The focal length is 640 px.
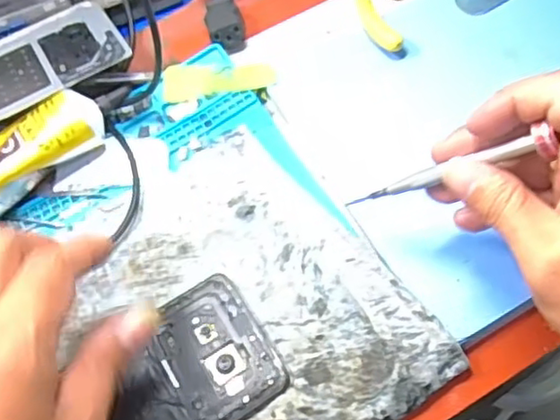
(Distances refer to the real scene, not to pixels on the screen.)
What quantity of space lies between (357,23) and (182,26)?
122 mm

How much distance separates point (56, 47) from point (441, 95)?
24.4 centimetres

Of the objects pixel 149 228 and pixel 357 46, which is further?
pixel 357 46

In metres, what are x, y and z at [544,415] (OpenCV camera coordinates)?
(0.233, 0.180, 0.540)

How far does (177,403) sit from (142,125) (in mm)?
176

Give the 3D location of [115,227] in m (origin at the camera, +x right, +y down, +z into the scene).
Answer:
(-0.094, 0.010, 0.380)

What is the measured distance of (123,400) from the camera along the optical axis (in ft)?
1.07

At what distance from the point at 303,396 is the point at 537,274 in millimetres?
137

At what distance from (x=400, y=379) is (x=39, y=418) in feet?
0.53

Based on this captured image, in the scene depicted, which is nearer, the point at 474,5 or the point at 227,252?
the point at 227,252

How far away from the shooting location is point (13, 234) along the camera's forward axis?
0.913ft

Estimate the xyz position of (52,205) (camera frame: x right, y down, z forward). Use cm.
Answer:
(-13.3, -0.2, 39.2)

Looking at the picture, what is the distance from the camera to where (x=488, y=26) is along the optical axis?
1.344ft

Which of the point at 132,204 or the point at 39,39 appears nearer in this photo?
the point at 132,204

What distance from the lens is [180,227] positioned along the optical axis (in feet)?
1.23

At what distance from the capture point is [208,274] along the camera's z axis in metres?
0.36

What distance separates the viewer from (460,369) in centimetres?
31.6

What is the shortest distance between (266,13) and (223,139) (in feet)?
0.36

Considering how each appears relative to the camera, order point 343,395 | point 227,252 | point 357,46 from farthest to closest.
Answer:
point 357,46 → point 227,252 → point 343,395

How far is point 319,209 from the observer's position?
36.1 centimetres

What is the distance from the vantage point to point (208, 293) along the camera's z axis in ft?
1.14

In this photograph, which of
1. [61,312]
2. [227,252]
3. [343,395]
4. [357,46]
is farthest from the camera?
[357,46]

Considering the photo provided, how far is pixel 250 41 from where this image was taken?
43.5cm
